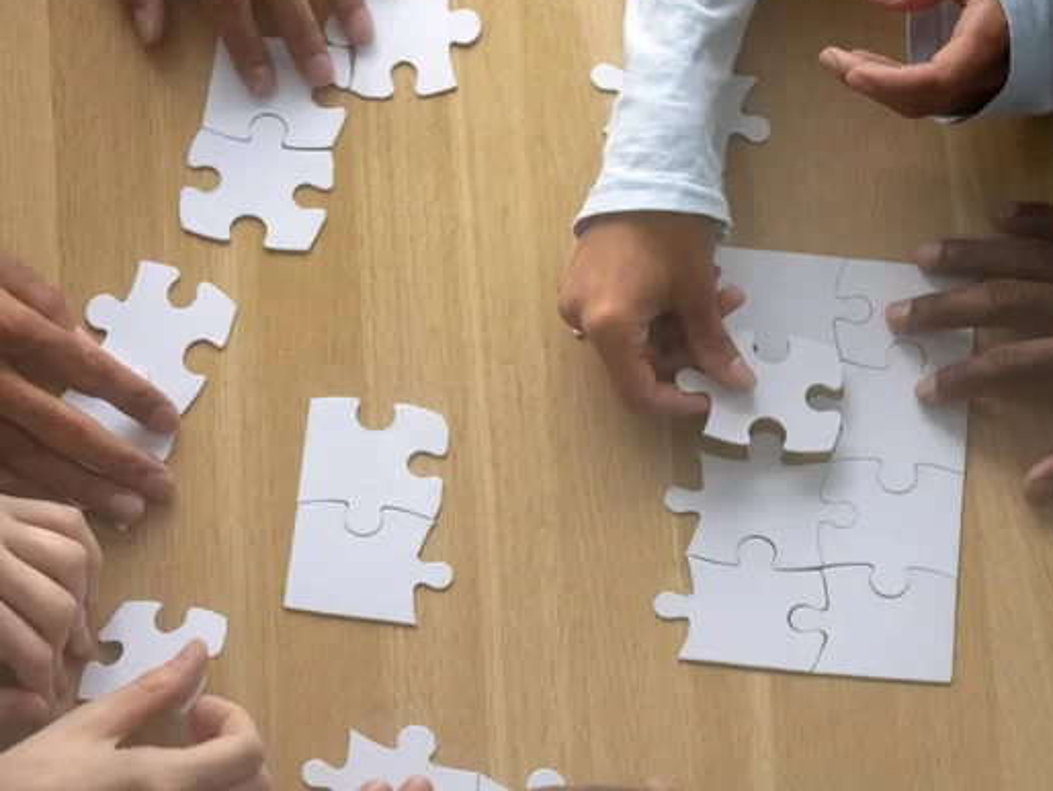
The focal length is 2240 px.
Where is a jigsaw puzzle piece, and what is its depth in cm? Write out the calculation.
Pixel: (761, 507)
Opposite edges: (666, 501), (855, 513)
Size in pixels = √((855 − 666)² + (513 − 501)²) = 189 px
True size ≈ 9.9 cm
Distance from the camera = focal length × true size ÷ size in pixels = 2240 × 9.9 ÷ 189 = 117.3 cm
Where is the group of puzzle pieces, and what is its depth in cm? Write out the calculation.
Pixel: (843, 507)
Opposite edges: (822, 671), (830, 261)
Size in pixels = √((830 − 822)² + (671 − 261)²) = 410 px
True size ≈ 21.4 cm
Distance from the camera = focal length × true size ÷ size in pixels = 2240 × 21.4 ÷ 410 = 116.9 cm
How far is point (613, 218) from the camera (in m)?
1.154
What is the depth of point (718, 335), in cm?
116.5
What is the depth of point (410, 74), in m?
1.217
